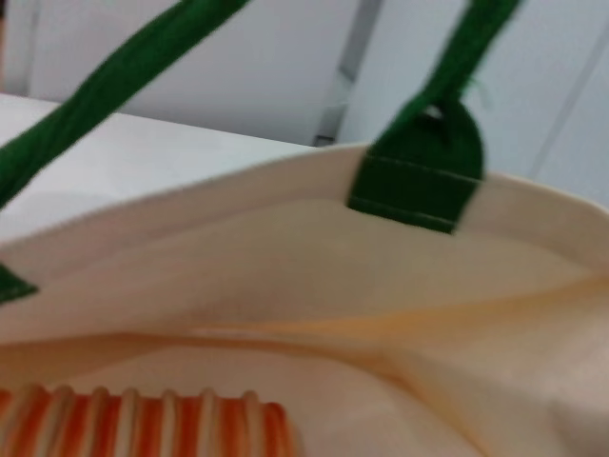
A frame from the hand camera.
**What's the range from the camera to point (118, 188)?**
Around 0.526m.

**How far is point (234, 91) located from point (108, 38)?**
Roughly 0.170m.

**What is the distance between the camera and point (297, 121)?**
I'd estimate 0.835m.

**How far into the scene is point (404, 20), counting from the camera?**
About 0.734m from the camera.

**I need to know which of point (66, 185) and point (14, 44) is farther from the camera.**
I think point (14, 44).

